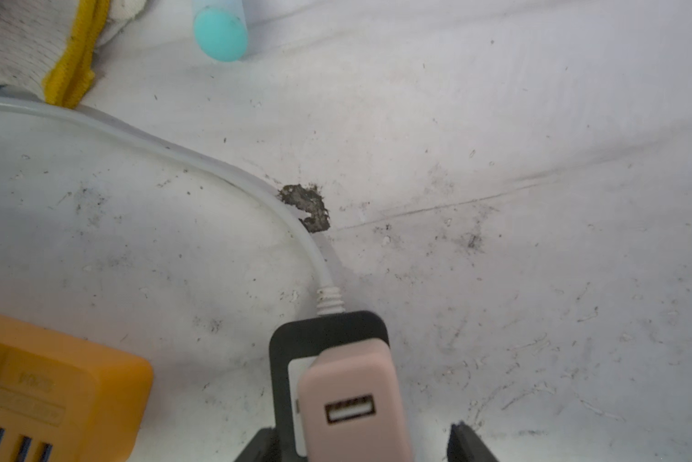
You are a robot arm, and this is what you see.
Q: If the orange USB strip seen at <35, 404> were packed so it is in the same image column as the black power strip seen at <321, 333>, would that mean pushing it left?
A: no
Q: If paint floods the photo upward from the bottom, does the orange USB strip seen at <35, 404> stay clear of it longer than the black power strip seen at <321, 333>?
A: no
Q: If the black power strip seen at <321, 333> rolls and bumps the orange USB strip seen at <35, 404>, does the orange USB strip seen at <35, 404> get pushed right or left as the camera sees it?
A: left
